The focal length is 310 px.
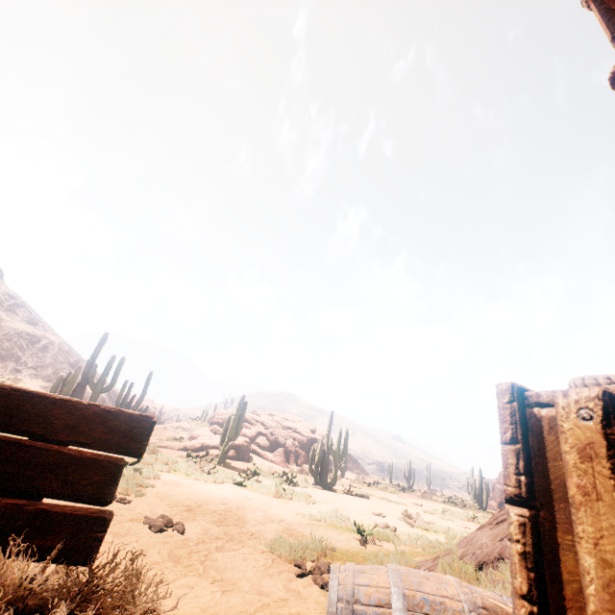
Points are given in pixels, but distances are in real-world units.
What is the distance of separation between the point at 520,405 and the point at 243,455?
2369cm

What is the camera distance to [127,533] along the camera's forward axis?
3.86 metres

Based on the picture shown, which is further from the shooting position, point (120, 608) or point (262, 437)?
point (262, 437)

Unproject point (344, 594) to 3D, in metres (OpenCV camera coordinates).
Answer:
(0.19, 1.44, 1.54)

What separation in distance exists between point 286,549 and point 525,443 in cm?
468

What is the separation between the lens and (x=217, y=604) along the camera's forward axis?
2.50m

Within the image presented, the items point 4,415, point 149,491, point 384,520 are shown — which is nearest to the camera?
point 4,415

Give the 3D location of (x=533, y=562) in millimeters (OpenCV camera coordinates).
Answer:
(488, 550, 663)

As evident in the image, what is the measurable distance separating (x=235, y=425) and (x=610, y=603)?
16.8 m

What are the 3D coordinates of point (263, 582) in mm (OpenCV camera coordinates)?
(-453, 2850, 3184)

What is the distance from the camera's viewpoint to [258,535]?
4898 mm

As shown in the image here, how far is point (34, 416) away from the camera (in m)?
1.39

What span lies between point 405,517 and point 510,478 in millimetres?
10470

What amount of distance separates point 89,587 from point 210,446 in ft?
73.0

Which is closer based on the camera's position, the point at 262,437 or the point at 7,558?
the point at 7,558

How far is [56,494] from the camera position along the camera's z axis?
4.34ft

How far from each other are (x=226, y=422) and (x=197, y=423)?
53.5 feet

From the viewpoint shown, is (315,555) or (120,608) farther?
(315,555)

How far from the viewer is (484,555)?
366 centimetres

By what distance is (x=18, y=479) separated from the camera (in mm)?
1306

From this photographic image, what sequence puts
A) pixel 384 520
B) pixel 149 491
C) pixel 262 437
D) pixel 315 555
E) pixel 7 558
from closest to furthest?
pixel 7 558 → pixel 315 555 → pixel 149 491 → pixel 384 520 → pixel 262 437

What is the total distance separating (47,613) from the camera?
3.49 ft

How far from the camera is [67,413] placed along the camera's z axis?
1.43 m
